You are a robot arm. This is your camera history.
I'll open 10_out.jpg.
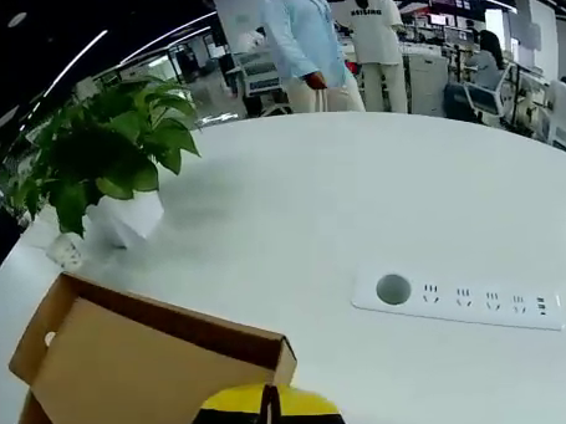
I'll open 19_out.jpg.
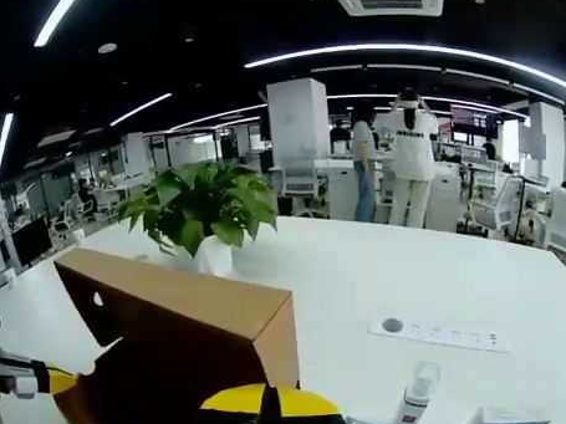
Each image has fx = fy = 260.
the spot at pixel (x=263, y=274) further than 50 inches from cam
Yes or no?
no

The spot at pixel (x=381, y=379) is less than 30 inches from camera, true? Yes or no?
yes

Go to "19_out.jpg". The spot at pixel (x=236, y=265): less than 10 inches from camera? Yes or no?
no

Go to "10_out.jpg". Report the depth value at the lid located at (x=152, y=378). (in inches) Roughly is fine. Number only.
6

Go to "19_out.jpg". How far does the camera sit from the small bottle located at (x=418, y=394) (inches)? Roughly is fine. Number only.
7

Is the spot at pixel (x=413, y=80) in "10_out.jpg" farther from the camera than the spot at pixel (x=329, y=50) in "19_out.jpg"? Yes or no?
no

